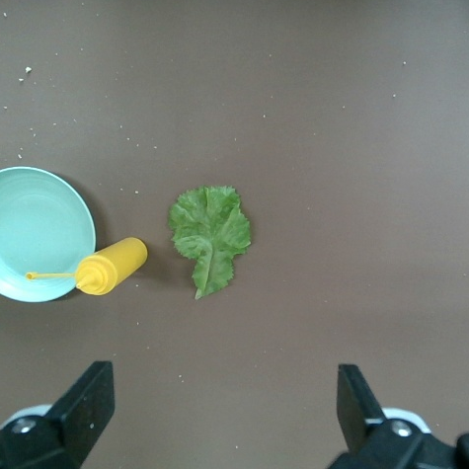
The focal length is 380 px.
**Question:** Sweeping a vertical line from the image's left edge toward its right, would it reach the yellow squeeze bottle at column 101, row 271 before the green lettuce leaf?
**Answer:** yes

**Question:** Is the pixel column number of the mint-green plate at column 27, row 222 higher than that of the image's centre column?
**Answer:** no

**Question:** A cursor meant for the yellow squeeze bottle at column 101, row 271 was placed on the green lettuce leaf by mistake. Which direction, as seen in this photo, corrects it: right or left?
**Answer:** left

